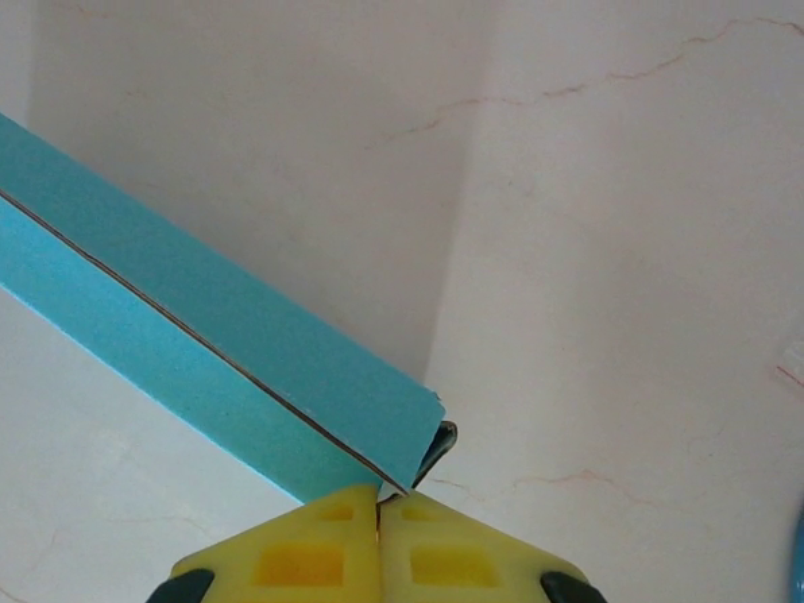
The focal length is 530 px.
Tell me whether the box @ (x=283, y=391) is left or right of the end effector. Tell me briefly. The box is positioned to the gripper's left.
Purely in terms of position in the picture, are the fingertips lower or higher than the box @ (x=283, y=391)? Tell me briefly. The fingertips are lower in the picture.
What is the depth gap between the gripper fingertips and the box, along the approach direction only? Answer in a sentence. The remaining forward travel before the fingers are even with the box is 1.1 centimeters.
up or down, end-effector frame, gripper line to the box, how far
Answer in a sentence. On the wrist cam picture, the box is away from where the fingers aim, vertically, by 1.8 centimeters up.
